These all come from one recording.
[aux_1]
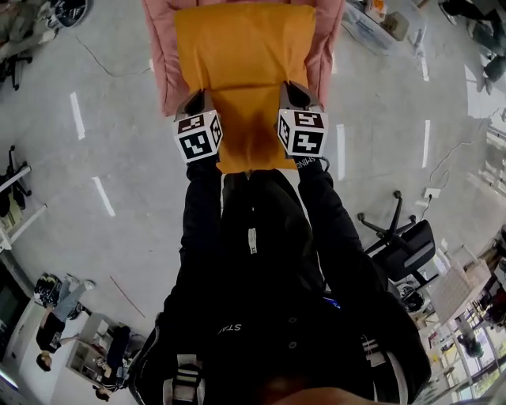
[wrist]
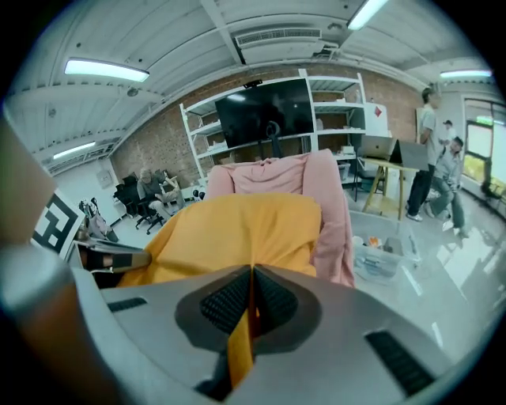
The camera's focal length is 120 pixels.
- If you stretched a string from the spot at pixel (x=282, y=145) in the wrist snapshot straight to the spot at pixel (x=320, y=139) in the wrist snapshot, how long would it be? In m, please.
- 0.78 metres
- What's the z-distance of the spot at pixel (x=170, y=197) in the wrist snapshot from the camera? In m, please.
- 1.91 metres
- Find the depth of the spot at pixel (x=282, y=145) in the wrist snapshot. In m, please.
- 2.12 metres
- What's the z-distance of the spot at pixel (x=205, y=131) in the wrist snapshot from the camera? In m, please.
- 1.72 metres
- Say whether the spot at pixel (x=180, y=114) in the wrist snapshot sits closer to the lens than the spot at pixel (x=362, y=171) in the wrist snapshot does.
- No
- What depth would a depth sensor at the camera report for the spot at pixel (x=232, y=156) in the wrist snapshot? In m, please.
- 1.80 metres
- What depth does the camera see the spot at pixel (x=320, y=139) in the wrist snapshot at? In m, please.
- 1.95 metres
